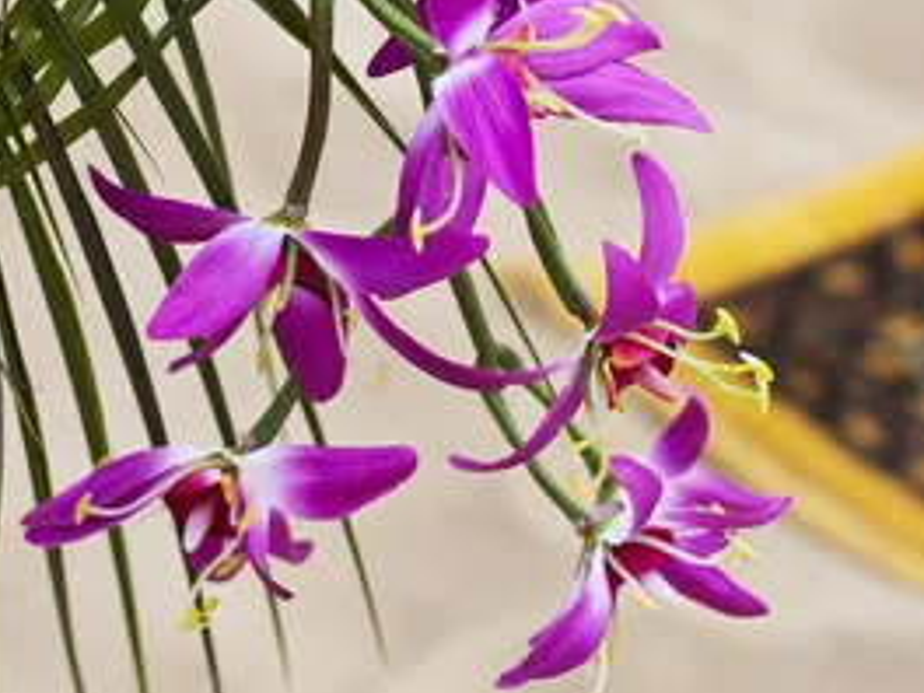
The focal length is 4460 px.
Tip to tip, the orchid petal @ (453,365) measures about 0.046 m.
